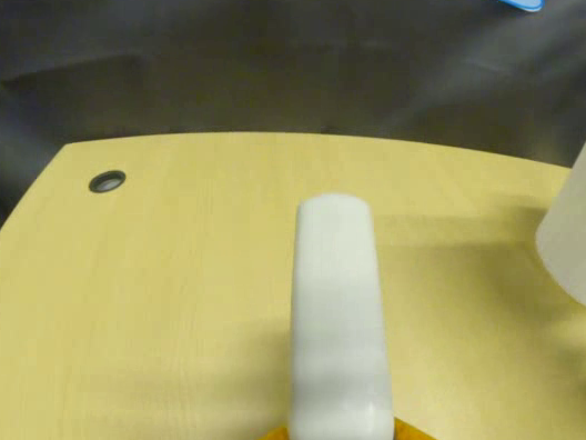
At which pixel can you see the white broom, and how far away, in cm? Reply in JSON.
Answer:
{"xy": [339, 326], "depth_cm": 12.0}

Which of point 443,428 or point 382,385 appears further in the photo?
point 443,428

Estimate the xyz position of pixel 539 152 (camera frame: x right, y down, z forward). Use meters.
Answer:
(0.550, -0.196, 0.656)

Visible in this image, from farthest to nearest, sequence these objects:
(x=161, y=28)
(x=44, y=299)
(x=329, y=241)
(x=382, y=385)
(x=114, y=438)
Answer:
(x=161, y=28), (x=44, y=299), (x=114, y=438), (x=329, y=241), (x=382, y=385)

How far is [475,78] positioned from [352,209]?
1.868 ft

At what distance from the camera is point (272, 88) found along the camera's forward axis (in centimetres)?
56.2

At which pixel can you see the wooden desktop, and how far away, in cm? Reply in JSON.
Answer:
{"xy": [105, 337], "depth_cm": 30.8}

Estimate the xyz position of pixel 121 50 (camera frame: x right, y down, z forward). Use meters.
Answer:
(-0.289, -0.324, 0.476)

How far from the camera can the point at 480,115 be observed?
59.8 centimetres

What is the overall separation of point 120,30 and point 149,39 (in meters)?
0.058

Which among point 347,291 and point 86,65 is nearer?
point 347,291

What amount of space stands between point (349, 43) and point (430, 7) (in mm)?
157

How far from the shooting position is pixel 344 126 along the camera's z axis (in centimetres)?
62.1

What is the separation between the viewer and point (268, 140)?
0.604m

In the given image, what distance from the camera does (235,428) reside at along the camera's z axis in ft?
0.815

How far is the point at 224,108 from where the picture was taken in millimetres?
581

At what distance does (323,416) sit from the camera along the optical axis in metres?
0.097

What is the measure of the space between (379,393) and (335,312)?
1.45 inches

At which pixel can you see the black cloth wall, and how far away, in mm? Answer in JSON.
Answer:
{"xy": [250, 48], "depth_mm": 506}

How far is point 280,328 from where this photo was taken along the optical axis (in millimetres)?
329
